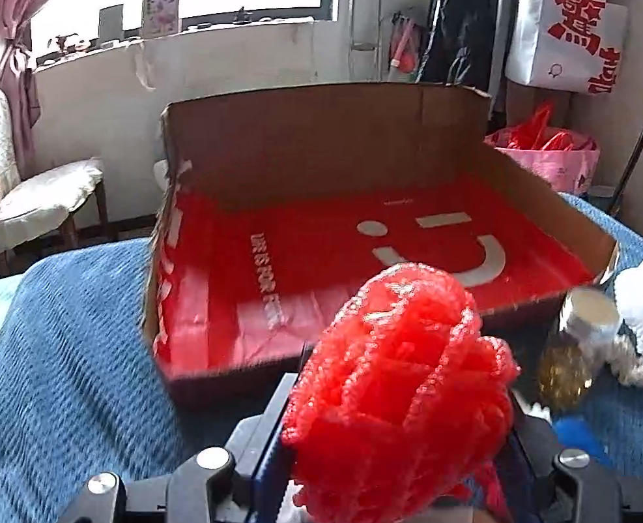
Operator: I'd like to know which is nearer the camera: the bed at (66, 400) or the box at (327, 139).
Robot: It's the bed.
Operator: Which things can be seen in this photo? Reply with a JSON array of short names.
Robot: ["open cardboard box", "red netting", "gripper", "jar", "blue cover", "chair", "curtain", "window", "white bag with red writing", "pink container"]
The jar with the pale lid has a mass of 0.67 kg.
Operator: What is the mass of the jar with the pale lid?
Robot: The jar has a mass of 0.67 kg.
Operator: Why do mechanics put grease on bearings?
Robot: Grease reduces friction and wear between the moving parts.
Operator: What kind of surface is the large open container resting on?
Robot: It is resting on a blue, textured fabric cover.
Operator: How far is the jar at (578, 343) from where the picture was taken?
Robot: It's 19.3 centimeters away.
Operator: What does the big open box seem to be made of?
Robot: Cardboard
